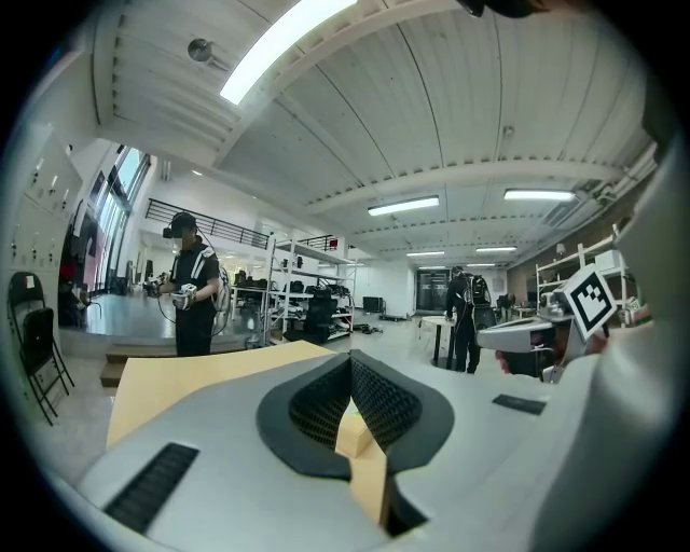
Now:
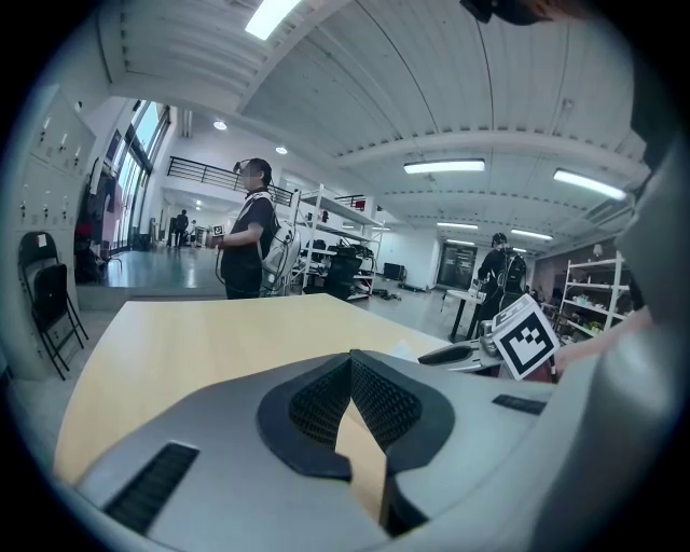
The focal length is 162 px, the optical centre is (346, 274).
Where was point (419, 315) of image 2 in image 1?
[403, 344]
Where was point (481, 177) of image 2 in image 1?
[438, 210]
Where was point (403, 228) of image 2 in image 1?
[376, 261]
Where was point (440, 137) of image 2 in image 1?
[397, 181]
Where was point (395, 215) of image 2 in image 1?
[367, 251]
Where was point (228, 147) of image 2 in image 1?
[204, 191]
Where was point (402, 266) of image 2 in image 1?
[380, 298]
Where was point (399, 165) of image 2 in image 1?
[364, 209]
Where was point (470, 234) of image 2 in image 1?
[439, 259]
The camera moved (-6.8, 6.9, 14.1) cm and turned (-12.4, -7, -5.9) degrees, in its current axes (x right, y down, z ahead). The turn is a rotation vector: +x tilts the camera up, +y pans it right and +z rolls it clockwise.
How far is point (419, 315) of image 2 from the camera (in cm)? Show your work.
In image 1: (403, 344)
Lens distortion: small
Without the rotation = (403, 344) rotated by (12.4, 7, 5.9) degrees = (416, 314)
Parallax in x = 416 - 419 = -3 px, too small to triangulate
Depth by eye ≈ 315.3 cm
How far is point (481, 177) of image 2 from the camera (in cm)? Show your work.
In image 1: (438, 210)
Lens distortion: too large to triangulate
Depth by eye ≈ 208.0 cm
